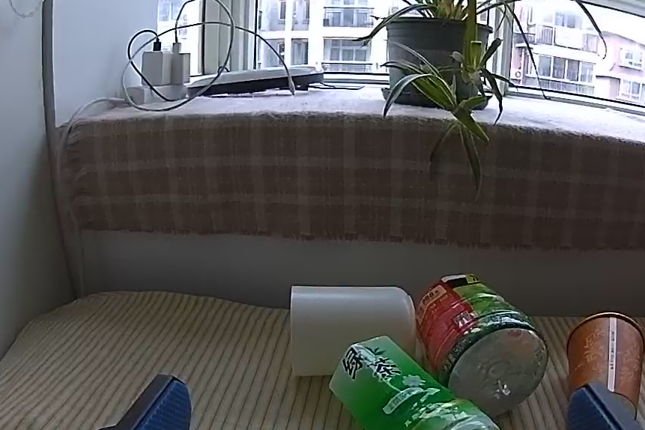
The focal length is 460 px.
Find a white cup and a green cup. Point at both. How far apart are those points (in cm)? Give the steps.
White cup: at (346, 326), depth ≈ 34.0 cm
Green cup: at (418, 424), depth ≈ 24.3 cm
Offset across the image ≈ 6.0 cm
Depth offset = 34.0 - 24.3 = 9.7 cm
Straight-line distance = √(offset across the image² + depth offset²) = √(6.0² + 9.7²) = 11.4 cm
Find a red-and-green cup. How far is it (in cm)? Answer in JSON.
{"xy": [482, 341], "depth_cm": 29.9}
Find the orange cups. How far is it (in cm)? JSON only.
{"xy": [605, 353], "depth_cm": 31.1}
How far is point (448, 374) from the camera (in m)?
0.306
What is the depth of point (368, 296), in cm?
36.0
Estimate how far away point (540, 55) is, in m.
1.141
